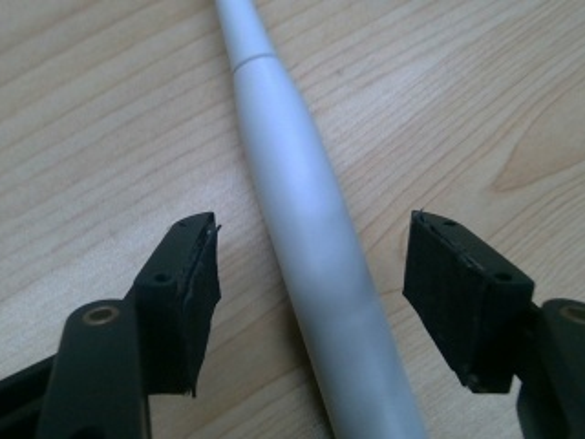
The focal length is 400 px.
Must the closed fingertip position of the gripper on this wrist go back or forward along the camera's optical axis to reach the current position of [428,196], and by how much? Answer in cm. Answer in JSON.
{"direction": "forward", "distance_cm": 2.6}

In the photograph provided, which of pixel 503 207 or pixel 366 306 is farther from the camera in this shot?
pixel 503 207

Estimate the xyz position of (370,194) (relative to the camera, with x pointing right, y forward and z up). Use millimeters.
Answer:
(26, 137, 8)

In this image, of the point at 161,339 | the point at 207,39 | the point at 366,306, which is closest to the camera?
the point at 161,339

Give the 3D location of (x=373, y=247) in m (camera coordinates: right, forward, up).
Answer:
(0.027, 0.134, -0.009)

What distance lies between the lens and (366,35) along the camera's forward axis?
0.145 meters

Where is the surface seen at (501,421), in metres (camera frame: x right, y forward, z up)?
(0.067, 0.131, -0.065)

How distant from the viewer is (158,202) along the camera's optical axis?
0.417 feet

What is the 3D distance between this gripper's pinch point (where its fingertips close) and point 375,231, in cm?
3.3

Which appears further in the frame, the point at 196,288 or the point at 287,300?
the point at 287,300

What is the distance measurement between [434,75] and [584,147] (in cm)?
6.1

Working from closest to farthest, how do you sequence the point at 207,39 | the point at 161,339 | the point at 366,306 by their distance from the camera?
the point at 161,339, the point at 366,306, the point at 207,39

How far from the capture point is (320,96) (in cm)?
13.9

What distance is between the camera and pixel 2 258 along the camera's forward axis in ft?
0.388

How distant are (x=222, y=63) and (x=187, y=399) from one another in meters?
0.111

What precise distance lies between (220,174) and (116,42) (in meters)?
0.059

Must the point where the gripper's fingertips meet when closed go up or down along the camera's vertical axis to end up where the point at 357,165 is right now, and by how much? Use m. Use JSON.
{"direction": "up", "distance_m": 0.025}

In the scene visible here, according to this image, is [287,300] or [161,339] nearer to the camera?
[161,339]

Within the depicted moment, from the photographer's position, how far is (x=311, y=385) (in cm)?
12.5

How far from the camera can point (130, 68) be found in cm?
13.2

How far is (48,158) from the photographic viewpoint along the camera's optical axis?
12.4 cm

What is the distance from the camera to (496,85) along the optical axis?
0.149 m

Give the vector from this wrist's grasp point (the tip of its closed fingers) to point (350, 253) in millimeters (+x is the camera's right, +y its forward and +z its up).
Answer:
(13, 2, -3)

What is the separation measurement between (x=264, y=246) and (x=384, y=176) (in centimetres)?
4.8

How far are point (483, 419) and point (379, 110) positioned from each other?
0.108 m

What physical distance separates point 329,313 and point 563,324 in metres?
0.058

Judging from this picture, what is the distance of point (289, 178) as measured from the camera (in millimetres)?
116
